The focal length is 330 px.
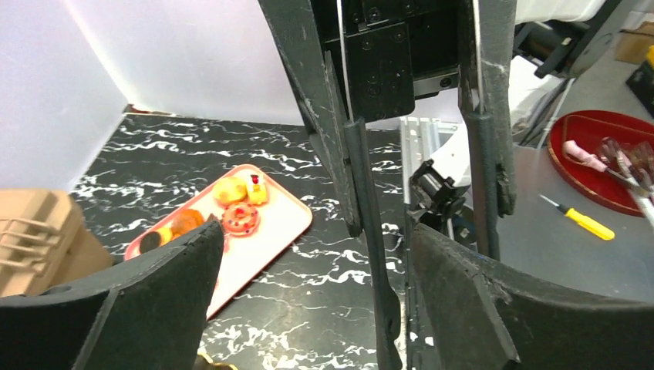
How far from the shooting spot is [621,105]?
6.643 ft

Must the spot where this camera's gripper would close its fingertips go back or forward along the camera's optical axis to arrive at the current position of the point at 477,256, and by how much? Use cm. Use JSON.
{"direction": "back", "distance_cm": 4.8}

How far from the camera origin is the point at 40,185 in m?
0.657

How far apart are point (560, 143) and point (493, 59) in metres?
0.787

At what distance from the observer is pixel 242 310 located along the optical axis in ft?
1.817

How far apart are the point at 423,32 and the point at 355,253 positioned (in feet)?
1.625

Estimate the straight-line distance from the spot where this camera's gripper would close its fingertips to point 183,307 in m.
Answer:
0.063

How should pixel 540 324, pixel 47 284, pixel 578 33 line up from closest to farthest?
pixel 540 324
pixel 578 33
pixel 47 284

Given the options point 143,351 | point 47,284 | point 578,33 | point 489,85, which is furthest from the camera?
point 47,284

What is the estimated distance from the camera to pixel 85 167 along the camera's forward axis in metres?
0.750

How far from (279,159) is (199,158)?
0.607ft

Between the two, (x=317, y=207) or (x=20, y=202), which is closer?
(x=20, y=202)

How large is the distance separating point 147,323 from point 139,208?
0.681 metres

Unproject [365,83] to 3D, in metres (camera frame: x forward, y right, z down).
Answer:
(0.168, 0.023, -0.053)

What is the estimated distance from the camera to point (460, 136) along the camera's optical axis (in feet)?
1.705

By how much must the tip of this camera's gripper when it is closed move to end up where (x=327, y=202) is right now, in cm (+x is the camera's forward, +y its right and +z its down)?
(53.5, 1.6, 1.1)

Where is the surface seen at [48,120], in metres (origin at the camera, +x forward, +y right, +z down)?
(0.674, -0.557, -0.139)

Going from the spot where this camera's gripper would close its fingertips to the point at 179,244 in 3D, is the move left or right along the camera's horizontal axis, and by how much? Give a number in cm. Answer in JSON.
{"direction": "left", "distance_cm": 4.5}

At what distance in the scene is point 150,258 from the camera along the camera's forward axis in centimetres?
9.8

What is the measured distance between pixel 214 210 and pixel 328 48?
0.573m

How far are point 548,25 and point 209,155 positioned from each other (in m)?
0.661

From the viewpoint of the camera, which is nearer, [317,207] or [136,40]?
[317,207]

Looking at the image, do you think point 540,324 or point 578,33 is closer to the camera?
point 540,324

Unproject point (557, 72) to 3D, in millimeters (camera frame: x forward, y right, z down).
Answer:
(418, 301, -147)

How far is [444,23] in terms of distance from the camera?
0.156 meters

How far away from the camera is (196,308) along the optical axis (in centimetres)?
11.9

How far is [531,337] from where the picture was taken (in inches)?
2.59
